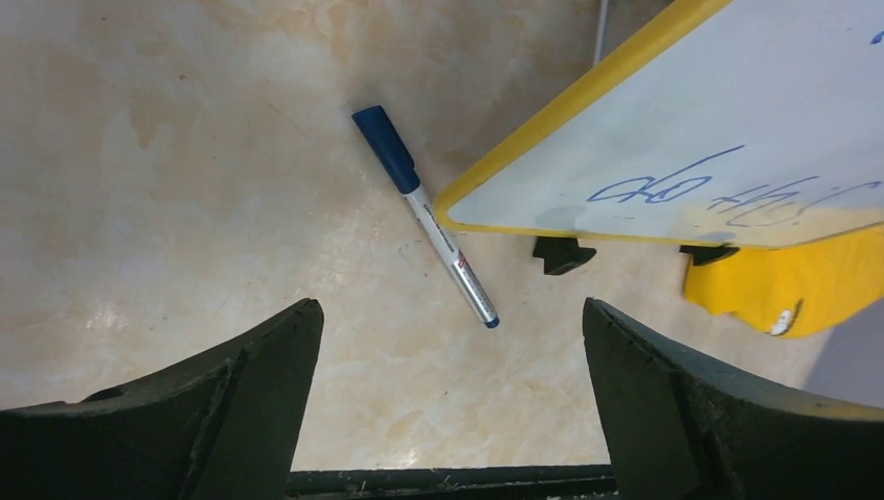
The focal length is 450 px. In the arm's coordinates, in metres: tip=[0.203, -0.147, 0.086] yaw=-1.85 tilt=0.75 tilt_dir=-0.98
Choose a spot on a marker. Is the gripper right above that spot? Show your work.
Marker: pixel (372, 120)
Spot straight below the gripper: (365, 247)
Offset right in the picture: about 0.002 m
Offset up in the picture: about 0.058 m
Picture right, in the arm's axes = (cos(yaw), sin(yaw)) = (cos(-1.85), sin(-1.85)) = (-0.276, -0.961)
Picture up, in the arm's axes = (-sin(yaw), cos(yaw)) = (0.961, -0.276)
Move = offset right * picture right + offset up * picture up = 0.002 * (-0.276, -0.961) + 0.058 * (0.961, -0.276) = (0.055, -0.018) m
New position = tip + move = (0.203, -0.147) + (0.055, -0.018) = (0.258, -0.165) m
Distance to move = sqrt(0.055^2 + (-0.018)^2) = 0.058 m
Lined up (within 0.02 m)? 0.058 >= 0.02, so no
